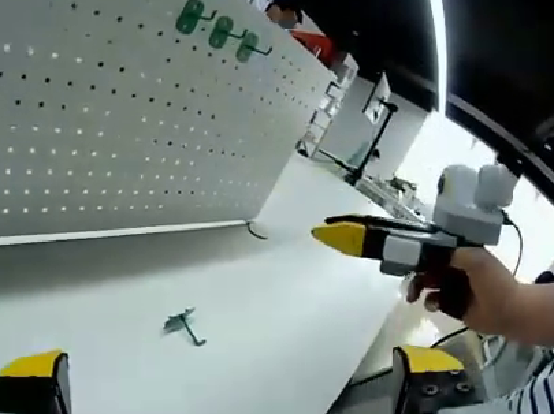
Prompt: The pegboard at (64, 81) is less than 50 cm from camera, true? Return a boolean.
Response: True

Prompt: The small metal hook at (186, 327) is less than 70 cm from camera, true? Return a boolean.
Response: True

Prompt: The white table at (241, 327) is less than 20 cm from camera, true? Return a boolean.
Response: False

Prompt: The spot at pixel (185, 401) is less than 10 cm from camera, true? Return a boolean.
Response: False

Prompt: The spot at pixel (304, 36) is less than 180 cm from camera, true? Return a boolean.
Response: False

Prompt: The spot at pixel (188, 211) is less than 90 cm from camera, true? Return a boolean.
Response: True

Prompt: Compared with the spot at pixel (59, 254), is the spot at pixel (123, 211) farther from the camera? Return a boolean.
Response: True

